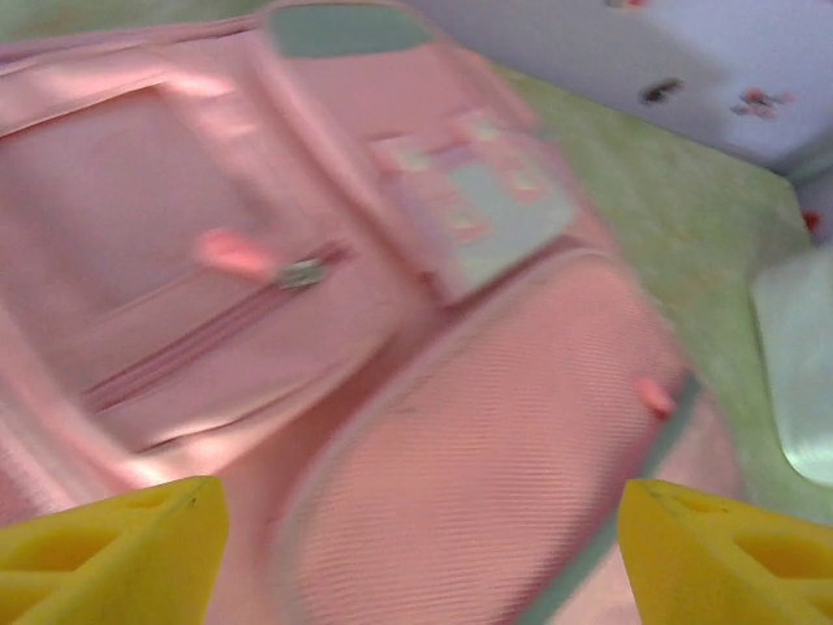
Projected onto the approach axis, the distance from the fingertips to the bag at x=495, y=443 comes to 82 millimetres.
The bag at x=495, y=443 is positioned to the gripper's right.
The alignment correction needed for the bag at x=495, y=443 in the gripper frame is 28 millimetres to the right and 70 millimetres down.
